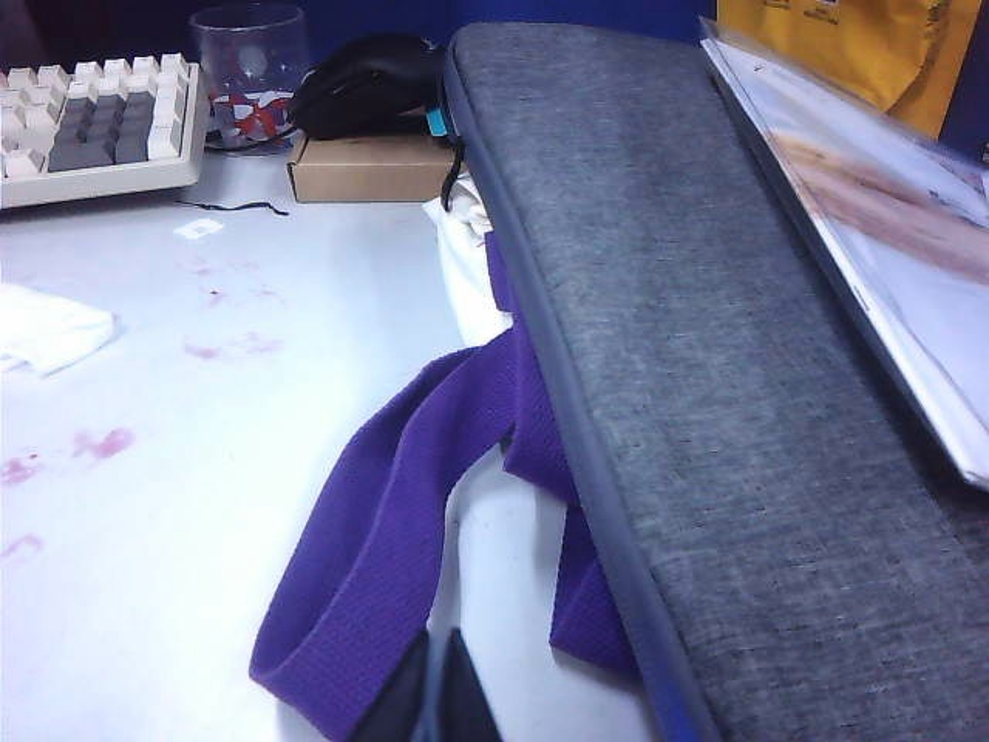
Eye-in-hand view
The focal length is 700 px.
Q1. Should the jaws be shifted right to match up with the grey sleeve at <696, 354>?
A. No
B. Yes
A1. B.

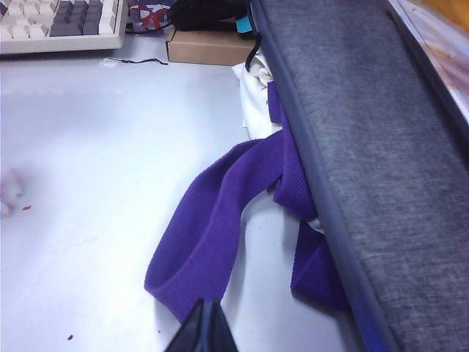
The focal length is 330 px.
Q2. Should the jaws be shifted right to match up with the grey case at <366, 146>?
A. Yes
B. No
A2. A.

